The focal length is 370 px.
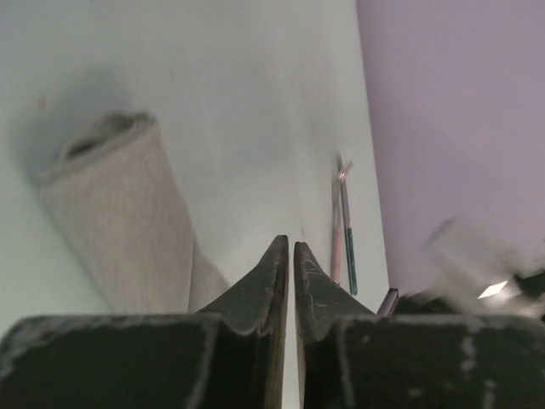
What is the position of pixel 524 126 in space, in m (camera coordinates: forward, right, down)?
(0.599, 0.433, -0.134)

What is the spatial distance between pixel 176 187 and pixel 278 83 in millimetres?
200

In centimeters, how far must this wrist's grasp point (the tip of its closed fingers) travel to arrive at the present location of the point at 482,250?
10.3

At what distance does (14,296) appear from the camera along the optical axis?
0.203 m

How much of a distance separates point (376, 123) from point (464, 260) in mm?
594

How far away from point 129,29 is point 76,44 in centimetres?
4.5

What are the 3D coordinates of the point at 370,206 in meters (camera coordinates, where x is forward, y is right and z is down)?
(0.686, 0.186, 0.004)

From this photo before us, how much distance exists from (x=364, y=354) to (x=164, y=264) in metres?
0.262

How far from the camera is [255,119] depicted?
0.386m

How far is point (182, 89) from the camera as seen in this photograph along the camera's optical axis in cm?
30.3

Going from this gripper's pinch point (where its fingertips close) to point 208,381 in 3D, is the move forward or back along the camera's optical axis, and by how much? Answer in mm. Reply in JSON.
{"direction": "back", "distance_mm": 117}

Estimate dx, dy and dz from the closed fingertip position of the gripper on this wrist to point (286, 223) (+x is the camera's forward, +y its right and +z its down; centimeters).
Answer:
(28.6, 1.0, 0.4)

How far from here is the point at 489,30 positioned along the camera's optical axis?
1.916 ft

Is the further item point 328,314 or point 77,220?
point 77,220

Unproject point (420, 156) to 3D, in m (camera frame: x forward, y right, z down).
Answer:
(0.708, 0.293, -0.095)

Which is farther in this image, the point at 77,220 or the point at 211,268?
the point at 211,268

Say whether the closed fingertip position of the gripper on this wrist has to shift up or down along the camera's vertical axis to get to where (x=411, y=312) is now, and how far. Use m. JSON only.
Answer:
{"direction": "down", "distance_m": 0.046}

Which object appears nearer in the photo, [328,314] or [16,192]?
[328,314]

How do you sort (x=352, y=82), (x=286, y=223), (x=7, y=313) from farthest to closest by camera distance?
(x=352, y=82), (x=286, y=223), (x=7, y=313)

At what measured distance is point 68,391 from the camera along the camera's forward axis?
0.031 metres

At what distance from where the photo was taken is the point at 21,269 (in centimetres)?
20.6

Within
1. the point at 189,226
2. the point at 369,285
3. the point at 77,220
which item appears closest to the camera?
the point at 77,220

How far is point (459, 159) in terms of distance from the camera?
0.672 metres

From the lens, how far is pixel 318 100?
0.511m

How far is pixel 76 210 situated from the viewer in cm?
22.3

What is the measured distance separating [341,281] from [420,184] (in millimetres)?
296

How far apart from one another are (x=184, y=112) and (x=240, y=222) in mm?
118
